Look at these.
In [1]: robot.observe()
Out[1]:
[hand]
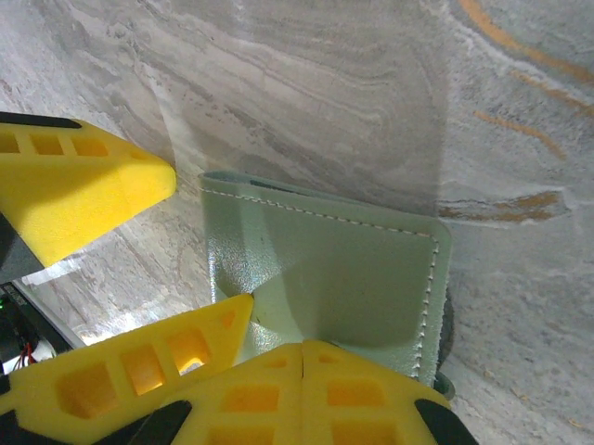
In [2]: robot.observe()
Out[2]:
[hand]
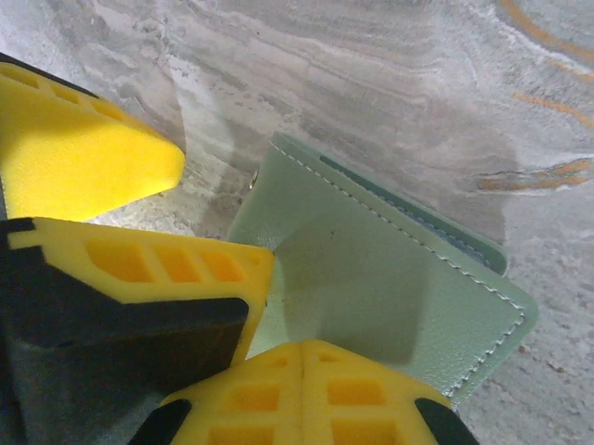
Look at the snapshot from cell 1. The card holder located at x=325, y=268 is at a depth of 9.3 cm.
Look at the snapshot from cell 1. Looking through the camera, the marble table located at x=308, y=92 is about 9.5 cm away.
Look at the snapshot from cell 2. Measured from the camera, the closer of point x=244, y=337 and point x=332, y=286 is point x=244, y=337.
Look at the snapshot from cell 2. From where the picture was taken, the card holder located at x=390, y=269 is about 8.5 cm away.
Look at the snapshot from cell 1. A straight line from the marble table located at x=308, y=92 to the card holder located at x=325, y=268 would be 4.6 cm long.
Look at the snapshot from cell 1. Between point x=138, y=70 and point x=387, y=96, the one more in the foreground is point x=387, y=96.
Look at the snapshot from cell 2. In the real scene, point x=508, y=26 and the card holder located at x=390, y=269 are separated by 6.5 cm, point to point.
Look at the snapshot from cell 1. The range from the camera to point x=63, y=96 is 18.0 cm.
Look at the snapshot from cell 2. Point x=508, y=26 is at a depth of 8.6 cm.
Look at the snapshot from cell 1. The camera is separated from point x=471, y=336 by 8.8 cm.
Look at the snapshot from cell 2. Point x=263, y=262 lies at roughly 9.3 cm from the camera.
